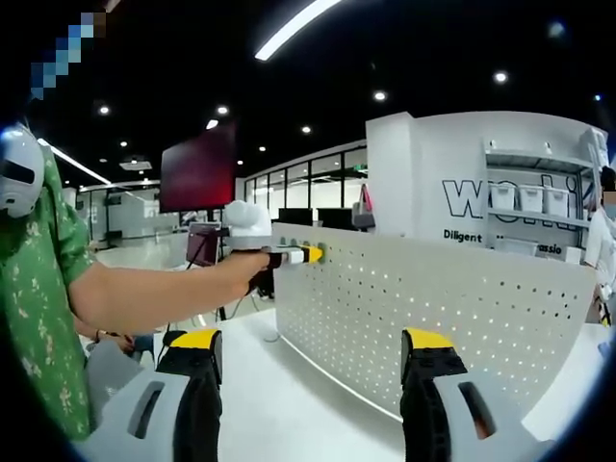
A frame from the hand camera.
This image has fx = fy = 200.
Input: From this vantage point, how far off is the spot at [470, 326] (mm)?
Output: Approximately 191 mm.
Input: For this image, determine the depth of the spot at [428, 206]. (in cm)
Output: Approximately 233.9 cm.
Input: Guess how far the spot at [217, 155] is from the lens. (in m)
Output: Approximately 0.678 m.
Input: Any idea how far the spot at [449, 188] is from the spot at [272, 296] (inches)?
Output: Approximately 108.3 in.
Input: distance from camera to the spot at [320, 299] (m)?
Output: Approximately 0.434 m.
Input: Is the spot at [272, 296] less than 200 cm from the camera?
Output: No.
